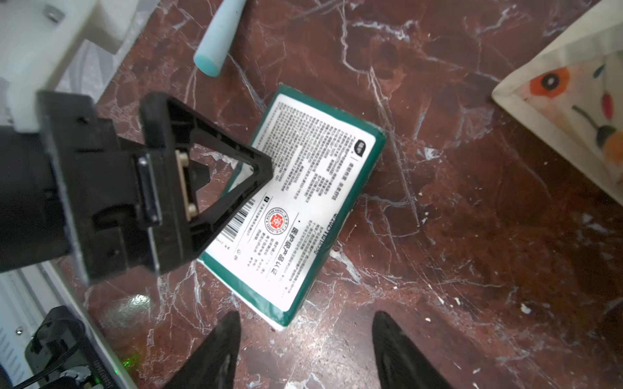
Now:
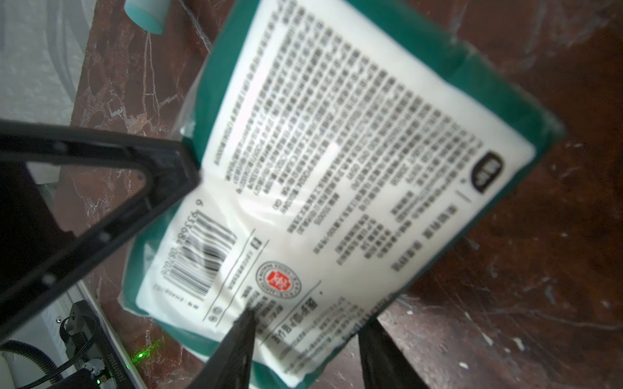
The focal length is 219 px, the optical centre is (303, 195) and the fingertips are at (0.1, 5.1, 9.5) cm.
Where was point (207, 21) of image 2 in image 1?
[252, 76]
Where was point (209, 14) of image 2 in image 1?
[255, 71]
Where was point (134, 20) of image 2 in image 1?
[196, 64]
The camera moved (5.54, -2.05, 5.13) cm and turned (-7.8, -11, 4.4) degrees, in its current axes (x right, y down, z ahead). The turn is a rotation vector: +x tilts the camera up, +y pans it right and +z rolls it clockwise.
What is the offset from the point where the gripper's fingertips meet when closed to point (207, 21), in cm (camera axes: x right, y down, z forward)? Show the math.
In image 1: (252, 76)
Lens distortion: small
With the camera's turn undone = (252, 76) rotated by (7.8, 11, -4.4) degrees = (282, 42)
Parallax in x = 282 - 207 = 75 px
Pixels from centre = 282 - 303 = -21 px
Depth = (focal length * move right - pixels from centre * move ahead) / parallax = (219 * 5.54 - (-21) * 5.13) / 75 = (1213.26 - (-107.73)) / 75 = 1320.99 / 75 = 17.6 cm
Right of the camera ≈ -7.8 cm
Down from the camera ≈ -13.1 cm
From the fingertips = (right, down, depth) - fingertips = (-7.8, -13.1, 17.6) - (0.1, 5.1, 9.5) = (-7.9, -18.2, 8.1) cm
Between the fingers? no
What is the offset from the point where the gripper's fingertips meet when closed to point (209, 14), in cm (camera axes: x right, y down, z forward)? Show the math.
In image 1: (255, 71)
Lens distortion: small
With the camera's turn undone = (255, 71) rotated by (7.8, 11, -4.4) degrees = (284, 35)
Parallax in x = 284 - 209 = 75 px
Pixels from centre = 284 - 303 = -19 px
Depth = (focal length * move right - pixels from centre * move ahead) / parallax = (219 * 5.54 - (-19) * 5.13) / 75 = (1213.26 - (-97.47)) / 75 = 1310.73 / 75 = 17.5 cm
Right of the camera ≈ -7.5 cm
Down from the camera ≈ -13.6 cm
From the fingertips = (right, down, depth) - fingertips = (-7.5, -13.6, 17.5) - (0.1, 5.1, 9.5) = (-7.6, -18.7, 8.0) cm
Between the fingers? no
